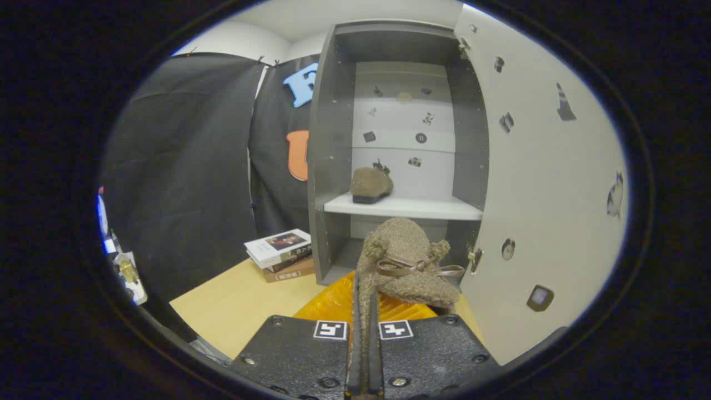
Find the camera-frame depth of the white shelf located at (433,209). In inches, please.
13.9 inches
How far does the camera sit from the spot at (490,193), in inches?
10.9 inches
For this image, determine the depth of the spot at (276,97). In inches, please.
34.3 inches
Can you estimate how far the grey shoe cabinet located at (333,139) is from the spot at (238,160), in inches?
34.1 inches
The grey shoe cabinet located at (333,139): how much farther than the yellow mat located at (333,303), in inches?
12.1 inches
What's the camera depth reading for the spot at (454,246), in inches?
17.9 inches
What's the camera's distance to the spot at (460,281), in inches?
14.1 inches
